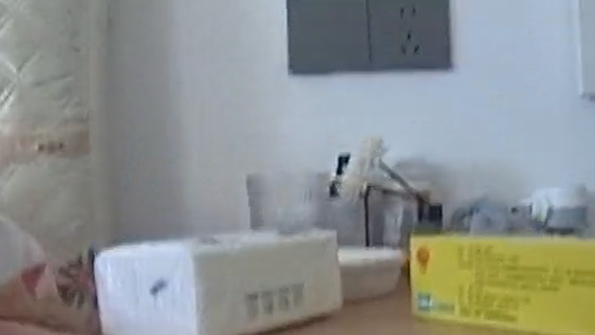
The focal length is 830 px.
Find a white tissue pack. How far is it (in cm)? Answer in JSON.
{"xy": [222, 287], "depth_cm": 46.1}
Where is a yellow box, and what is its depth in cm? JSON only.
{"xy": [514, 281], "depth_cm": 47.9}
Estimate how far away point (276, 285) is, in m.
0.502
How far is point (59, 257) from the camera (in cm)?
71.1
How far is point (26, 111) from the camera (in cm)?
69.0
